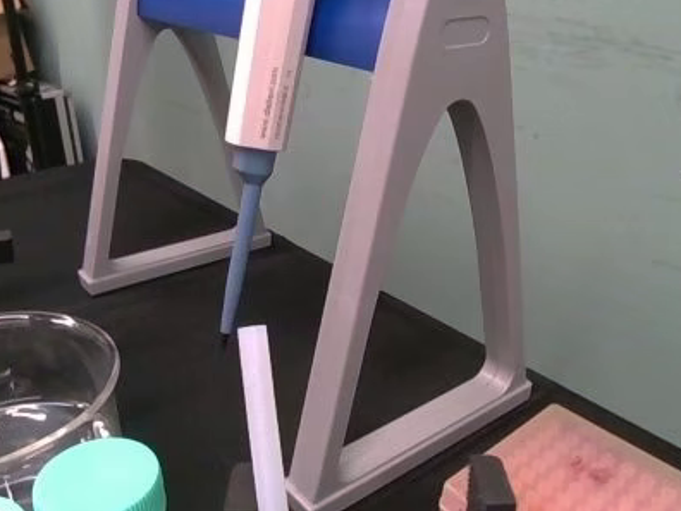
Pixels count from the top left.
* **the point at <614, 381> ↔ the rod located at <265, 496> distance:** 63.9 cm.
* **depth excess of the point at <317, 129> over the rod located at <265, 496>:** 79.6 cm.
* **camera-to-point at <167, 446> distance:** 37.0 cm.
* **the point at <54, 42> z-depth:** 162.1 cm.
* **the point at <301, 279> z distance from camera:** 53.9 cm.
